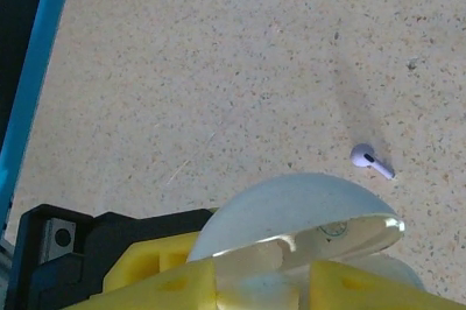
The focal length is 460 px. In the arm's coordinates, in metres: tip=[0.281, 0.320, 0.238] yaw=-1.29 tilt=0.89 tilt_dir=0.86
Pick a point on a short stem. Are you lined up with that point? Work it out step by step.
Short stem: pixel (372, 161)
Going straight down, the gripper lands at: (271, 282)
Gap right in the image ≈ -0.054 m, after correcting for the viewing angle (in raw pixels, the point is right of the landing spot)
Gap up in the image ≈ 0.055 m
Image right, in the arm's axes = (cos(yaw), sin(yaw)) = (cos(-1.29), sin(-1.29)) = (0.277, -0.961)
Image up, in the arm's axes = (-sin(yaw), cos(yaw)) = (0.961, 0.277)
Move = gap right * image right + gap up * image up = -0.054 * (0.277, -0.961) + 0.055 * (0.961, 0.277) = (0.038, 0.067) m
Target = tip + move = (0.281, 0.320) + (0.038, 0.067) = (0.319, 0.387) m
Length of the move = sqrt(0.038^2 + 0.067^2) = 0.077 m
Lined up (within 0.02 m)? 0.077 >= 0.02, so no
